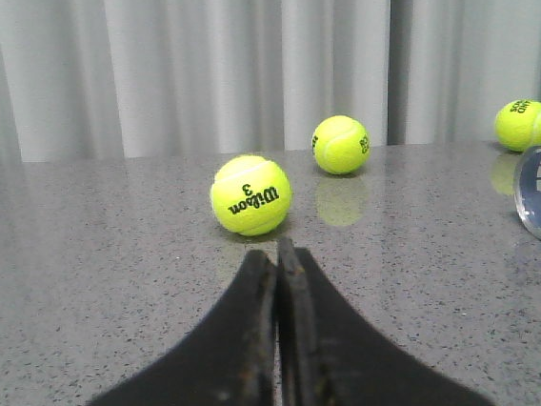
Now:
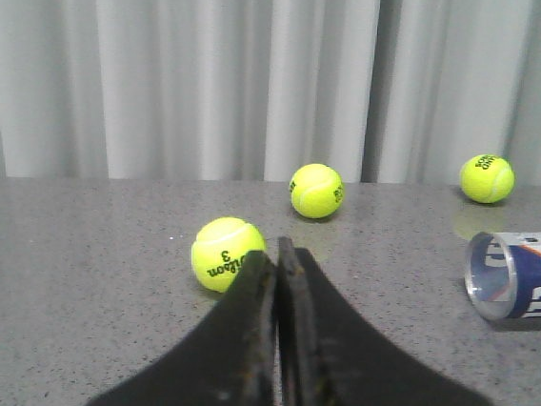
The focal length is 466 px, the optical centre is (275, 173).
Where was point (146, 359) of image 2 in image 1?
[167, 295]
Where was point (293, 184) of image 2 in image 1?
[315, 138]
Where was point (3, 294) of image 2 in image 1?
[14, 251]
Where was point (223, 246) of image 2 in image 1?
[244, 179]
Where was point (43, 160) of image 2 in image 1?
[57, 143]
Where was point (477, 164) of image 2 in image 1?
[512, 109]
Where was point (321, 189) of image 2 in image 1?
[345, 138]
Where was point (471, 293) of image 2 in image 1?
[525, 218]
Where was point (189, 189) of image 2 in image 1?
[207, 161]
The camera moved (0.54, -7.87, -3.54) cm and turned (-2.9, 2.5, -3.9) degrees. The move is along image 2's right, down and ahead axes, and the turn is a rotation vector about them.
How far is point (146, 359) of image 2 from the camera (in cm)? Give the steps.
In image 1: (167, 295)
Lens distortion: small
Corrected for the turn = (167, 295) rotated by (2.9, -2.5, 3.9) degrees = (139, 263)
Parallax in y = 263 - 359 = -96 px
Pixels from centre = 263 - 173 = 90 px
Depth = (focal length * move down - pixels from centre * move ahead) / parallax = (466 * (-7.87) - 90 * (-3.54)) / (-96) = (-3667.42 - (-318.6)) / (-96) = -3348.82 / (-96) = 34.9 cm
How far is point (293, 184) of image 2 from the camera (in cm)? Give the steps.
In image 1: (315, 138)
Lens distortion: small
Corrected for the turn = (315, 138) rotated by (2.9, -2.5, 3.9) degrees = (298, 116)
Parallax in y = 116 - 184 = -68 px
Pixels from centre = 116 - 173 = -57 px
Depth = (focal length * move down - pixels from centre * move ahead) / parallax = (466 * (-7.87) - (-57) * (-3.54)) / (-68) = (-3667.42 - 201.78) / (-68) = -3869.2 / (-68) = 56.9 cm
